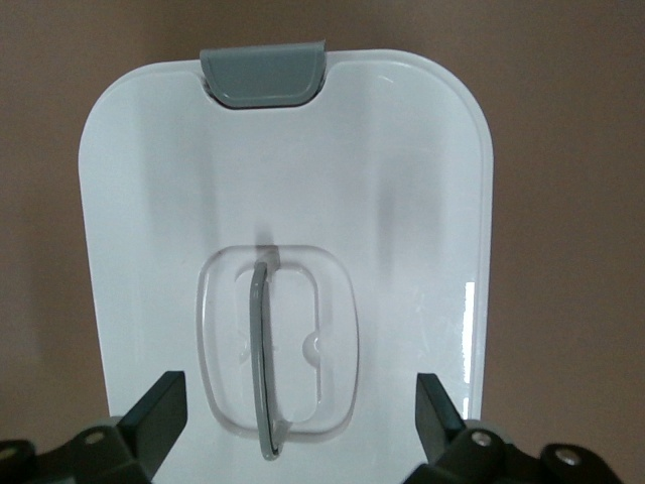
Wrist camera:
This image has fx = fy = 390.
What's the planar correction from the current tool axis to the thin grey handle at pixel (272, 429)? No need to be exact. 0.02 meters left and 0.06 meters down
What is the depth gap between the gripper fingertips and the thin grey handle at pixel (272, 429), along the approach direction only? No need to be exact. 0.07 meters
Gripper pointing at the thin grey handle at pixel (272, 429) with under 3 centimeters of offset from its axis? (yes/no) No
